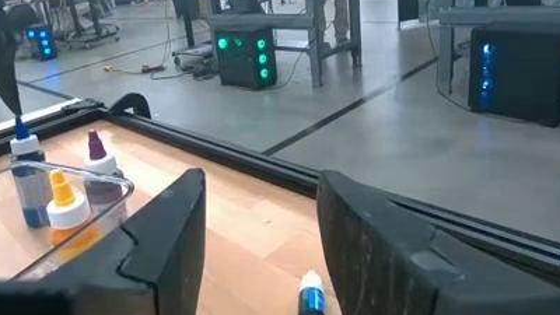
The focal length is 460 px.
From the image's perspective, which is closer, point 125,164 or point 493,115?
point 125,164

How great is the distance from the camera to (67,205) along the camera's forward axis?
11.70 inches

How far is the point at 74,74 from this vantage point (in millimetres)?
4623

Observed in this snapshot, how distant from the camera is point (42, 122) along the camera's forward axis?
743 millimetres

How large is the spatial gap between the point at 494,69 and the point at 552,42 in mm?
303

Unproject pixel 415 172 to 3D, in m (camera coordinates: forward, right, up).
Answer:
(2.201, 0.611, -0.065)

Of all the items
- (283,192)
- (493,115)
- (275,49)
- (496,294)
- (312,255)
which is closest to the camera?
(496,294)

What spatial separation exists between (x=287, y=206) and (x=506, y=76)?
2.409m

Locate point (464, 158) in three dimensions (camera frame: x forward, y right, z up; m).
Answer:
(2.277, 0.857, 0.000)

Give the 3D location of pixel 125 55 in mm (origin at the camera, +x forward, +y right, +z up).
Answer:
(4997, -1806, 1189)

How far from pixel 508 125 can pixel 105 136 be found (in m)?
2.388

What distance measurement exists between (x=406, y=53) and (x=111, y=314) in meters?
4.211

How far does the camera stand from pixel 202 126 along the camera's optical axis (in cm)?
297.0

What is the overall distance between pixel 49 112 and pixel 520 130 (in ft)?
7.833

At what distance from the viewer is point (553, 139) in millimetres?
2397

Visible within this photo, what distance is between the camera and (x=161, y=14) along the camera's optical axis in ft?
17.168

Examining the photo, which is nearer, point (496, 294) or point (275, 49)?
point (496, 294)

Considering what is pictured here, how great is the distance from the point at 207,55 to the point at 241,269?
4.121 m

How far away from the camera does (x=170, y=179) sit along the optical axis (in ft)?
1.766

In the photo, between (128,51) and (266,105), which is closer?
(266,105)

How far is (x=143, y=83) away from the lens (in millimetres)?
4163

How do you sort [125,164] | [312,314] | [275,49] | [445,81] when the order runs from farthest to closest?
[275,49] → [445,81] → [125,164] → [312,314]

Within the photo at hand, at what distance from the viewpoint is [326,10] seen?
3633 mm
